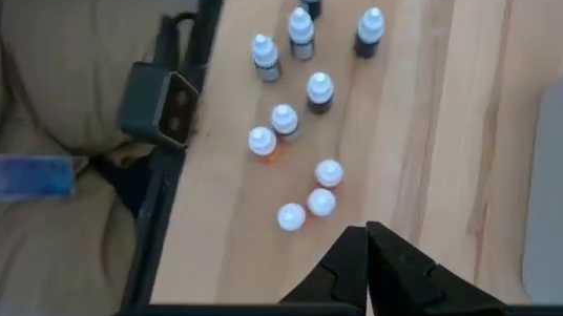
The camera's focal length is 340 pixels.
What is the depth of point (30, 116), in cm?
44.0
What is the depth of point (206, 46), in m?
0.263
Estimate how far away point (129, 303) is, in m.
0.237
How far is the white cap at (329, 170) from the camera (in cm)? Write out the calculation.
Actual size ≈ 1.7 cm
Edges: (329, 160), (329, 187)
Apparent size = 187 − 160 = 27 px
Depth = focal length × actual size / apparent size = 340 × 1.7 / 27 = 21.4 cm
